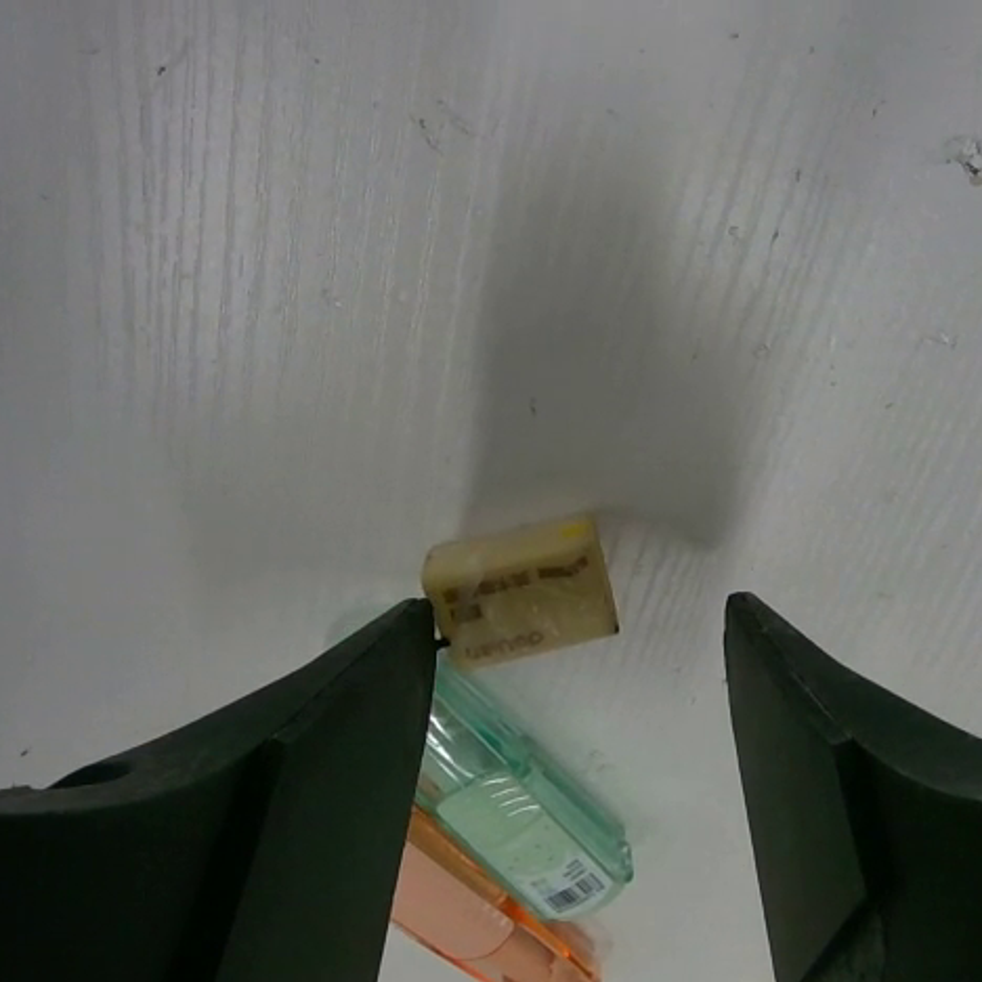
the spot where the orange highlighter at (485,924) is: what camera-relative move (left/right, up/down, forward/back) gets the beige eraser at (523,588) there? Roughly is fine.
Left by 13 mm, down by 80 mm, forward by 37 mm
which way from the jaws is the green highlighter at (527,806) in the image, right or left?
Left
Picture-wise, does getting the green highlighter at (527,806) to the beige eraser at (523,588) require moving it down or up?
Up
